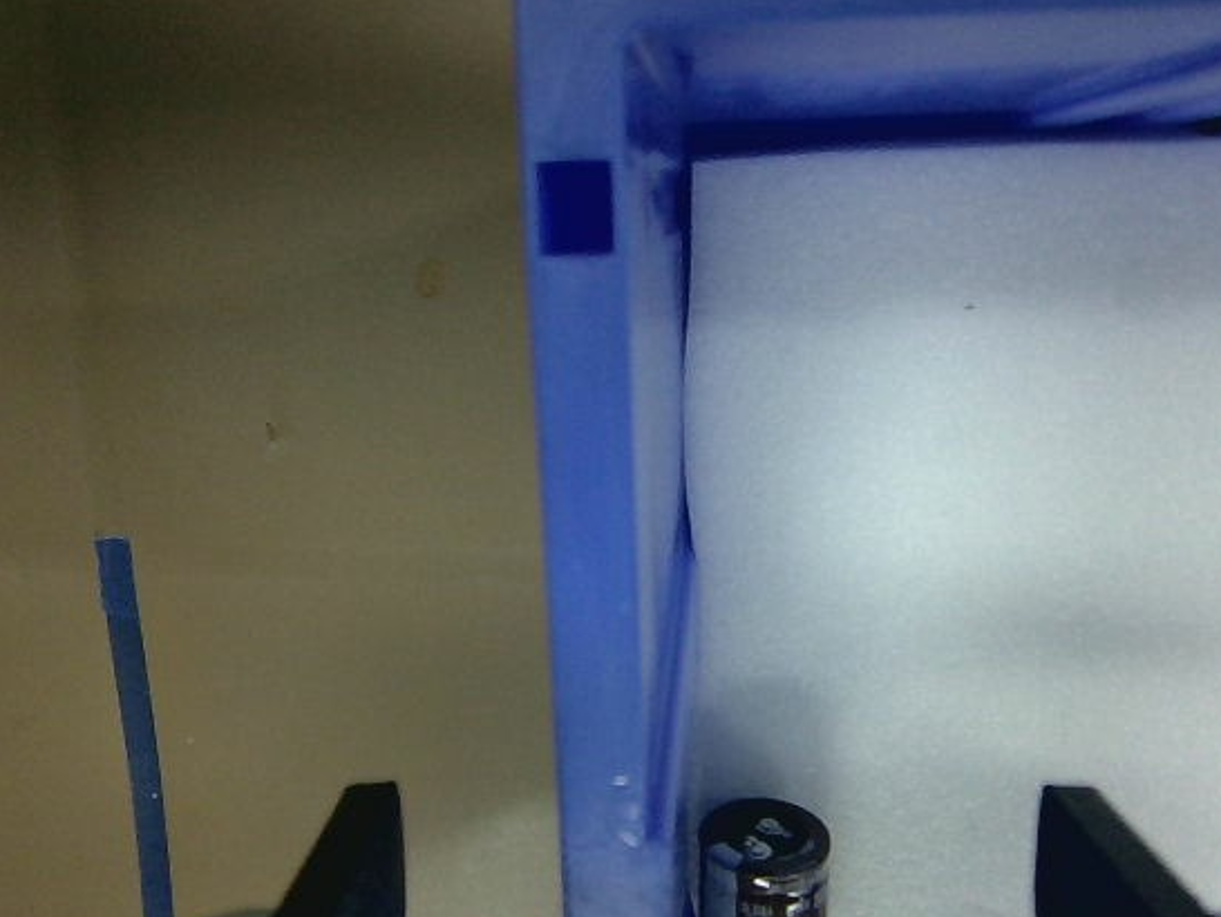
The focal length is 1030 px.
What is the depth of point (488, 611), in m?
0.273
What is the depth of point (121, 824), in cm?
30.2
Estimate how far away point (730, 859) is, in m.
0.236
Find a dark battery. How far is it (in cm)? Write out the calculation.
Position in the image: (763, 902)
Edges: (697, 904), (824, 909)
Size in pixels = √((824 - 697)² + (909 - 904)²) = 127 px
Real size ≈ 2.9 cm
Distance from the camera = focal length × real size / size in pixels = 1030 × 2.9 / 127 = 23.5 cm
